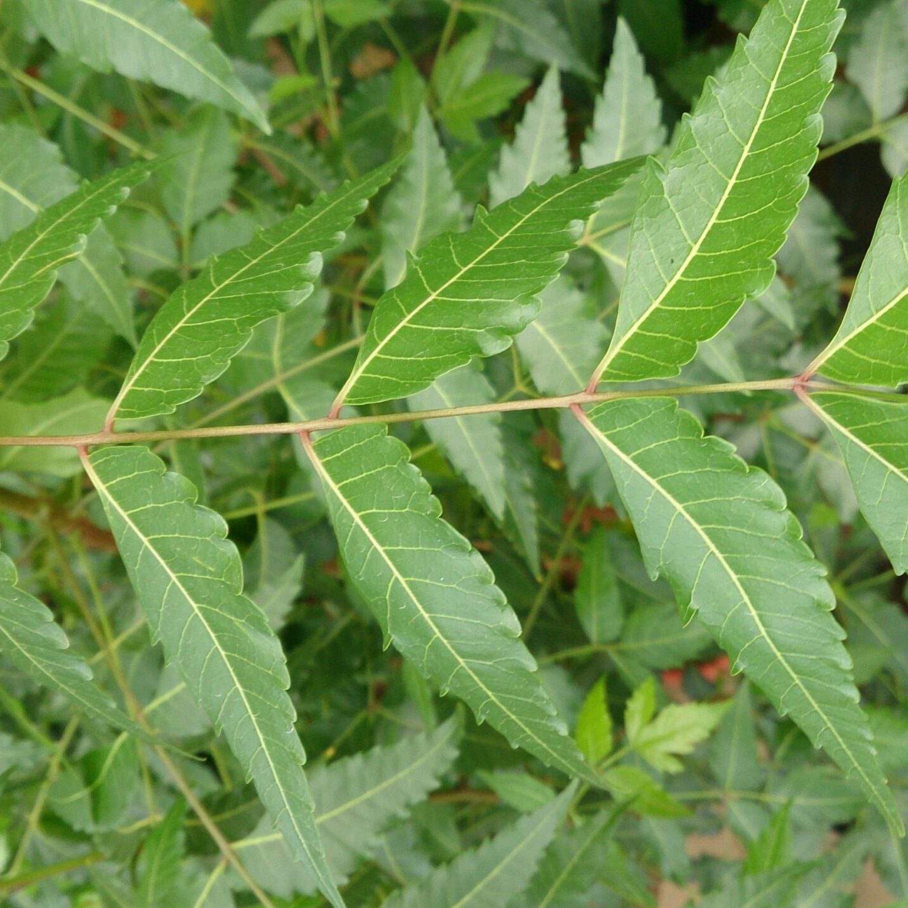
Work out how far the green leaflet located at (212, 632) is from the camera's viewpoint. 15.7 cm
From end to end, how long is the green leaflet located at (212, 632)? 6.8 cm
